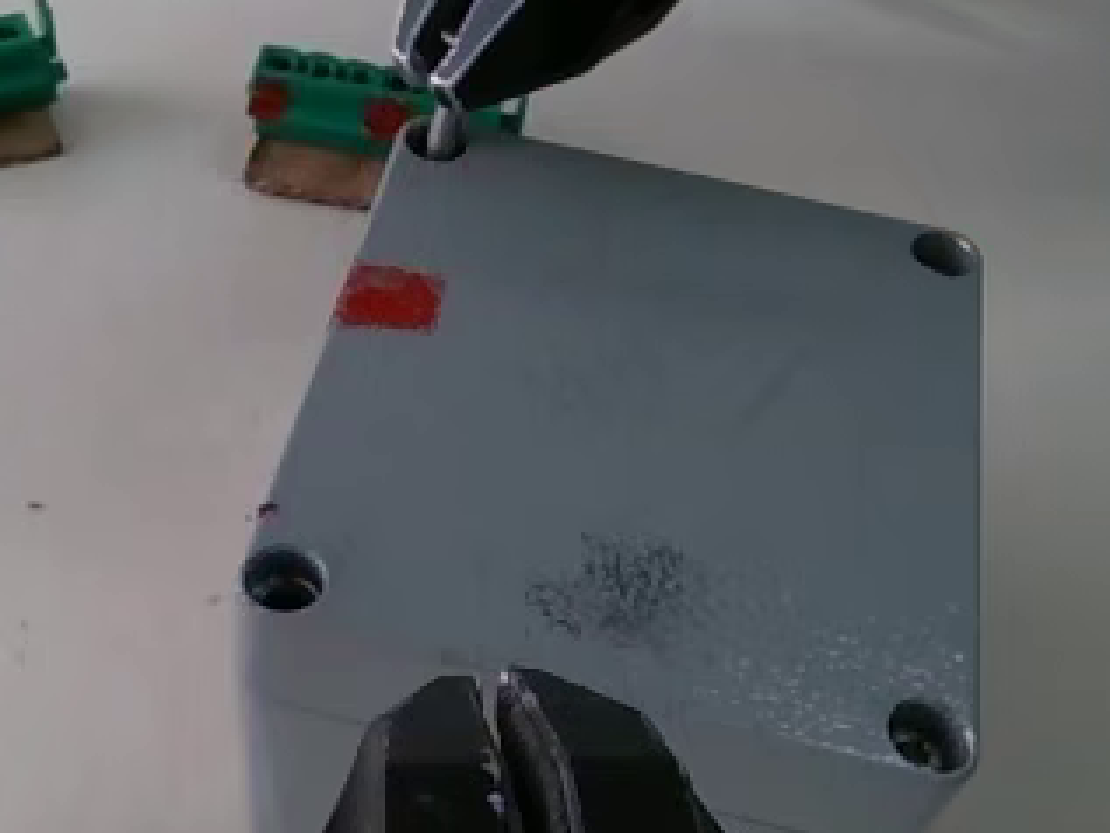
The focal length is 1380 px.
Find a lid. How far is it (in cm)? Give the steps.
Location: (639, 442)
Edges: (304, 404), (974, 554)
Size in pixels = √((974 − 304)² + (554 − 404)²) = 687 px
Actual size ≈ 7.1 cm
Depth = focal length × actual size / size in pixels = 1380 × 7.1 / 687 = 14.3 cm
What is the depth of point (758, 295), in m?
0.16
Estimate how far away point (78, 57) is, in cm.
26.5
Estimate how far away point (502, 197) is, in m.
0.16
